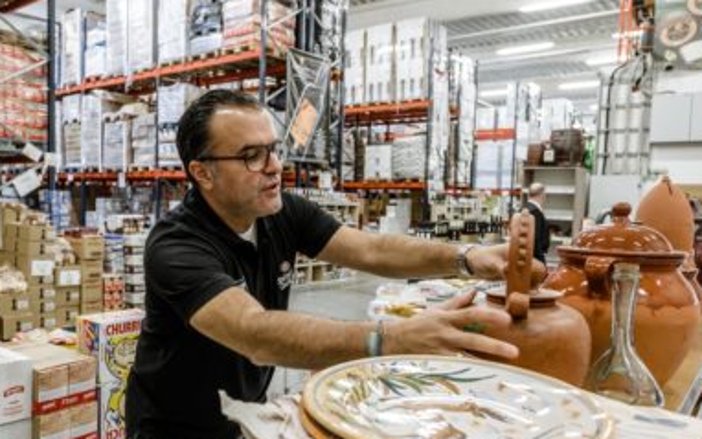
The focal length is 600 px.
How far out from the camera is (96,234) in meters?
5.59

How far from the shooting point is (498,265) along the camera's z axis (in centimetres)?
158

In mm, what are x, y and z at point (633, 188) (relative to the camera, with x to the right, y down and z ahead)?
(3131, -329, 7252)

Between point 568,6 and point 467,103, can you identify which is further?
point 568,6

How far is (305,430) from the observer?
58 cm

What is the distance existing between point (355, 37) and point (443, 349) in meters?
7.94

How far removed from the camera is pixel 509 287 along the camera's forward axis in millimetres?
829

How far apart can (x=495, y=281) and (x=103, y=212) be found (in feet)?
28.9

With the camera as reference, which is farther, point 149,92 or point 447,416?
point 149,92

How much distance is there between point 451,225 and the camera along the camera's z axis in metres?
8.16

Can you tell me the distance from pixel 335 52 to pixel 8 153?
3494 millimetres

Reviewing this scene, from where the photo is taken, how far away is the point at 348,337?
3.34 ft

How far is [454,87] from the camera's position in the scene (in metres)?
9.21

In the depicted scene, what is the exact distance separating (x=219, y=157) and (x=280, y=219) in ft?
1.36

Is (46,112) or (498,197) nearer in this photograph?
(46,112)

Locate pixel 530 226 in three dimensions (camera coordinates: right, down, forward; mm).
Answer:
(229, 12, 824)

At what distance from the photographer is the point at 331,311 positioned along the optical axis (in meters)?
6.22

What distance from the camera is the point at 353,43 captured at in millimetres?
8388

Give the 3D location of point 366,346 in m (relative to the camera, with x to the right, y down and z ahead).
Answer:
(0.02, 0.21, 0.98)

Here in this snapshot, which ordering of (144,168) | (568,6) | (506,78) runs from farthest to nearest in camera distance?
(506,78) > (568,6) > (144,168)

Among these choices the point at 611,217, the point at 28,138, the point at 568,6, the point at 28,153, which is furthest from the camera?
the point at 568,6

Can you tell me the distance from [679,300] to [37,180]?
13.8 feet

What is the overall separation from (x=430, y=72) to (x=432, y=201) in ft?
5.44
